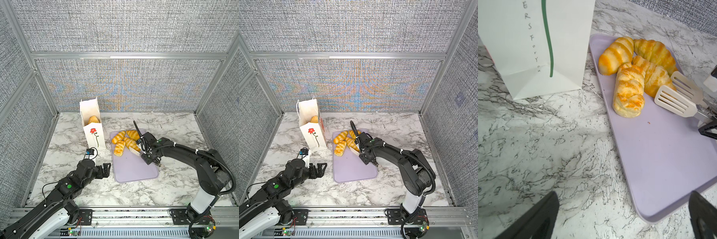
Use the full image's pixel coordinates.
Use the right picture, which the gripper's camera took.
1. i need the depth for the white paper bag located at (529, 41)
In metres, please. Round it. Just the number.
0.17
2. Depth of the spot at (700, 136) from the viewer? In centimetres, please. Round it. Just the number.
30
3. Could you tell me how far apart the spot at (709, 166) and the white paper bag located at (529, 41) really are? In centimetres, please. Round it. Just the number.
40
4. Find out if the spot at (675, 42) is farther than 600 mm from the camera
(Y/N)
N
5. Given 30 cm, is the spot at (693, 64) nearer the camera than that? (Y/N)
N
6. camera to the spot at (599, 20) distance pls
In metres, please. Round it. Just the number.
0.37
